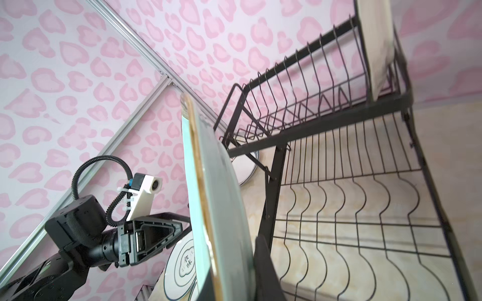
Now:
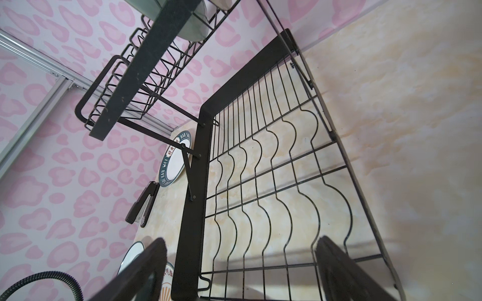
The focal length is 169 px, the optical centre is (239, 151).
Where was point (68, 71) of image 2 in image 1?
[170, 71]
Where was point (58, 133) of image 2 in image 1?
[153, 120]
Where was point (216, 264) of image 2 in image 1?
[283, 283]
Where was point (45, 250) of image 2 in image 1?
hidden
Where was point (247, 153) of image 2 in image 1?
[327, 194]
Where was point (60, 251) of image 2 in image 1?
hidden
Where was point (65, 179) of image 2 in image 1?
[151, 158]
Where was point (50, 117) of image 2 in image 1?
[150, 106]
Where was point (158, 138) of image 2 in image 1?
[254, 162]
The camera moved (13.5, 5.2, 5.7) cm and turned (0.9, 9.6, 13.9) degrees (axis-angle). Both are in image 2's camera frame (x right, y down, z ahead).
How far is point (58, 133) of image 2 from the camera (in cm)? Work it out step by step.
Same point in image 1: (153, 120)
Lens distortion: small
Without the rotation = (153, 120) rotated by (-0.9, -9.6, -13.9) degrees = (109, 147)
Disparity in x = 109 - 58 = 51 px
Pixels from centre = 109 - 239 = -130 px
Depth = (focal length * move right - pixels from centre * move ahead) / disparity = (169 * 13.5 - (-130) * 5.7) / 51 = (2281.5 - (-741)) / 51 = 3022.5 / 51 = 59.3 cm
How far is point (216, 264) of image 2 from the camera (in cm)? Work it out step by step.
Same point in image 1: (283, 283)
Lens distortion: small, but non-square pixels can throw off triangulation
Estimated depth ≈ 31.3 cm
